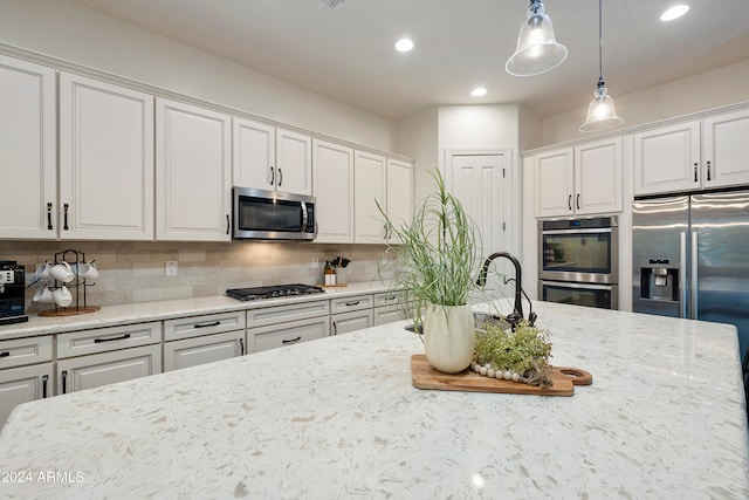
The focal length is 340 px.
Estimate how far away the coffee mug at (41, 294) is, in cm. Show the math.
Edges: (32, 298), (54, 298)
True size ≈ 12.3 cm
Size in pixels = 54 − 32 = 22 px
Distance = focal length × true size / size in pixels = 340 × 12.3 / 22 = 190.1 cm
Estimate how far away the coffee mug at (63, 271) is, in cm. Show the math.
Edges: (50, 274), (74, 274)
True size ≈ 13.9 cm
Size in pixels = 74 − 50 = 24 px
Distance = focal length × true size / size in pixels = 340 × 13.9 / 24 = 196.9 cm
